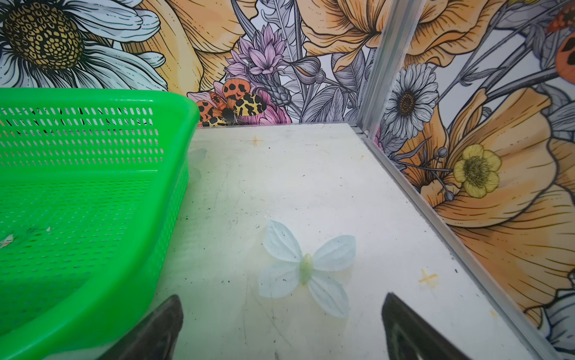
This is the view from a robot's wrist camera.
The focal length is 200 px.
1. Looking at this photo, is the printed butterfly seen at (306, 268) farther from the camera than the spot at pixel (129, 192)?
No
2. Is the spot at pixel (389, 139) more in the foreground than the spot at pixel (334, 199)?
No
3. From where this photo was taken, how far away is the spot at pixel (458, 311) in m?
0.184 metres.
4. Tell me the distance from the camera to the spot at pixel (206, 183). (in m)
It's roughly 0.284 metres from the lens.
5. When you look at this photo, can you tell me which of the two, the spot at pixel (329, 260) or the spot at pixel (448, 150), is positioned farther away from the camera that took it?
The spot at pixel (448, 150) is the farther one.
